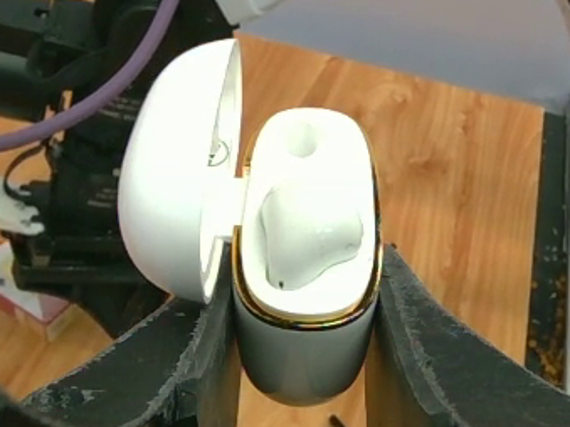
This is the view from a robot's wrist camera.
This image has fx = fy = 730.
Question: does the white glossy charging case at (306, 357) sit further than 6 cm away from the lens
Answer: yep

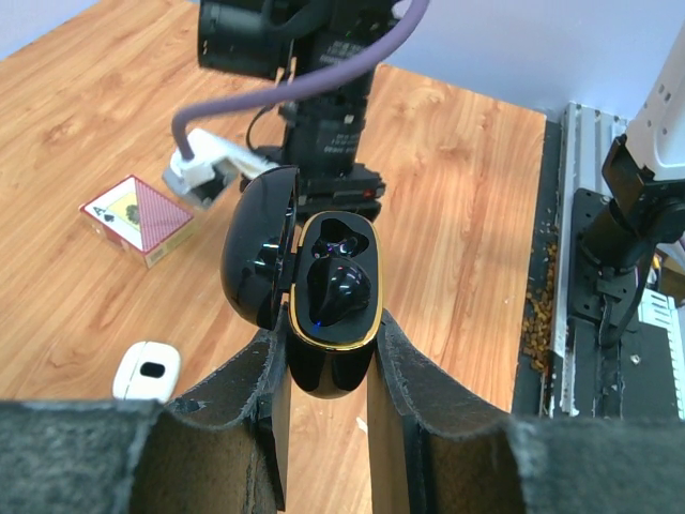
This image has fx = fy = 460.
Question: does the spot at pixel (179, 323) sit further than 17 cm away from the lens
Answer: yep

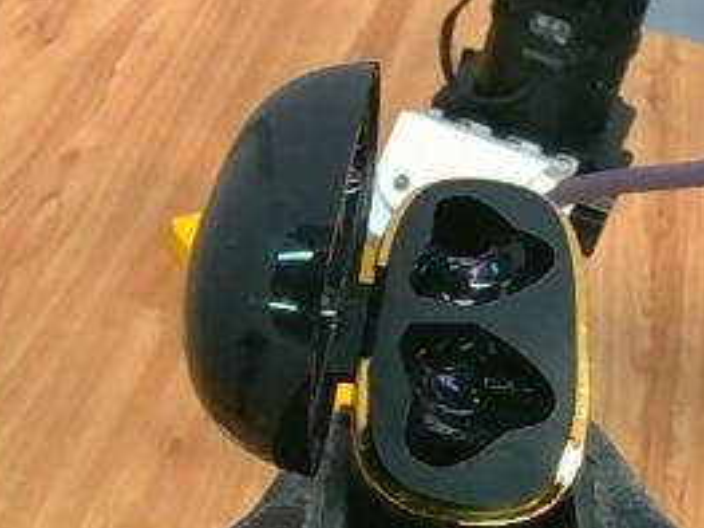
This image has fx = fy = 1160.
Question: does the open charging case at (467, 352) sit further than 5.2 cm away from the lens
Answer: yep

